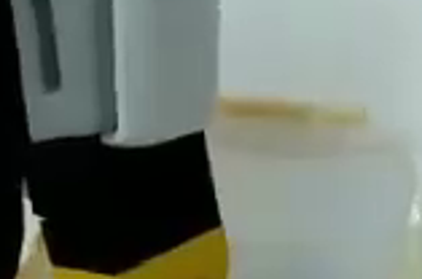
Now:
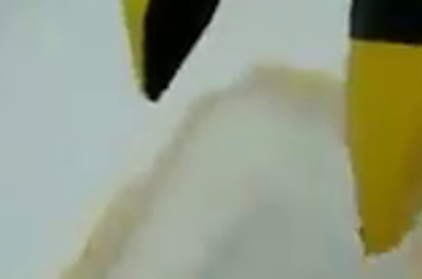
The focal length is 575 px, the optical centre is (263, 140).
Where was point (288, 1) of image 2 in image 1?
hidden
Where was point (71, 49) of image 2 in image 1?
out of view
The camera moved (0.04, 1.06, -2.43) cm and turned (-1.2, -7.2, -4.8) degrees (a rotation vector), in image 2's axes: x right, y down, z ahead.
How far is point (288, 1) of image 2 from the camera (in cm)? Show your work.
Same point in image 1: hidden, so can't triangulate
Estimated depth ≈ 38.1 cm
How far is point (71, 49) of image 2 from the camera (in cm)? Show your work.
Same point in image 1: out of view, so can't triangulate
Estimated depth ≈ 42.7 cm
